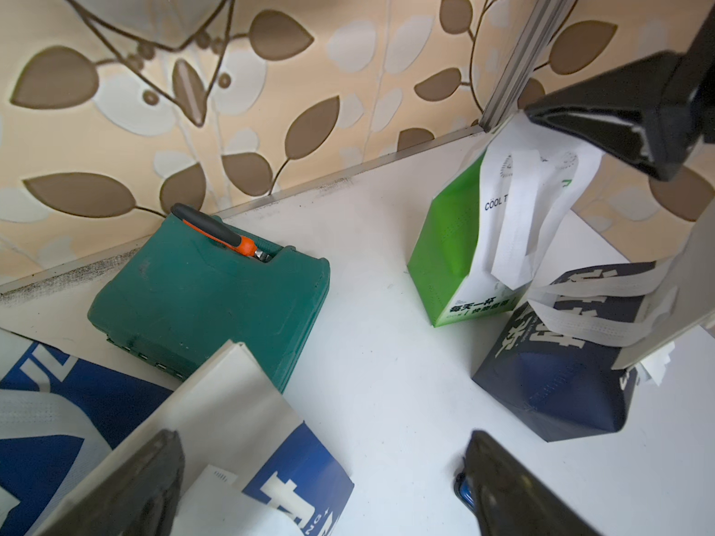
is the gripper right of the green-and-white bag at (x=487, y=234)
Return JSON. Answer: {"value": false}
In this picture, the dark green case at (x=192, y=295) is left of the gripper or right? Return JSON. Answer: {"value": "left"}
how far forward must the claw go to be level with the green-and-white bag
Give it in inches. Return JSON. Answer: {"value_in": 7.8}
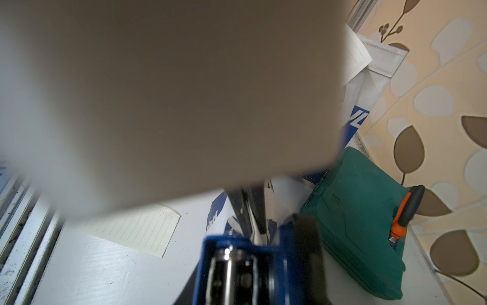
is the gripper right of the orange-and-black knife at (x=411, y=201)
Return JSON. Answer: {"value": false}
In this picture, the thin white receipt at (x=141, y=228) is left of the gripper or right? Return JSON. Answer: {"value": "left"}
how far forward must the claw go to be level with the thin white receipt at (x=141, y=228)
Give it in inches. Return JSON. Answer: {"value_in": 5.5}
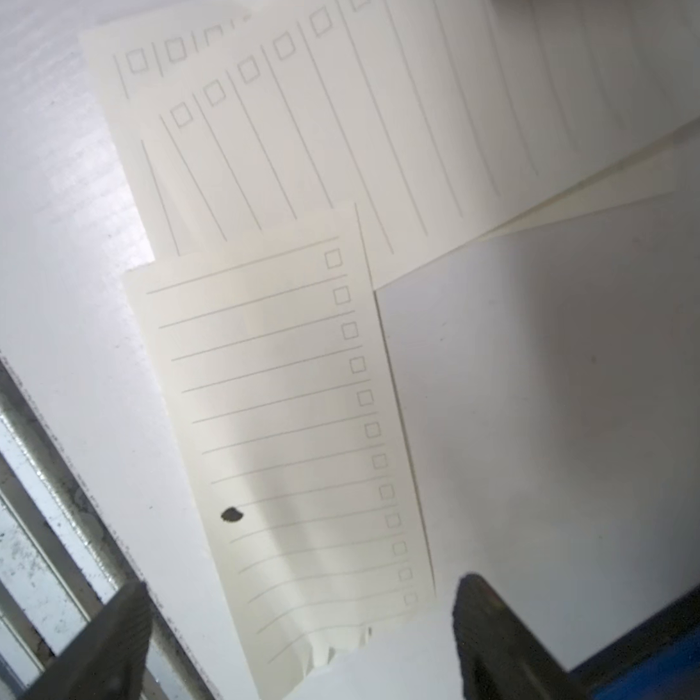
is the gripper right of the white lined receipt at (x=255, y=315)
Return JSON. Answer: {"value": true}
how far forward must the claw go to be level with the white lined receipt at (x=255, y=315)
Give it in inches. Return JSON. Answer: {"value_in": 2.3}
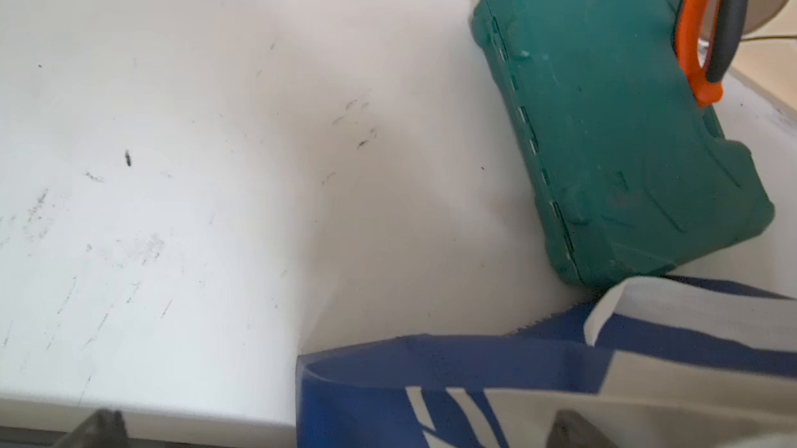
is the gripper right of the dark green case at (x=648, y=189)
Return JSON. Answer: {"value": false}
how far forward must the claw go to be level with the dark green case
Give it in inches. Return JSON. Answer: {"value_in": 8.7}
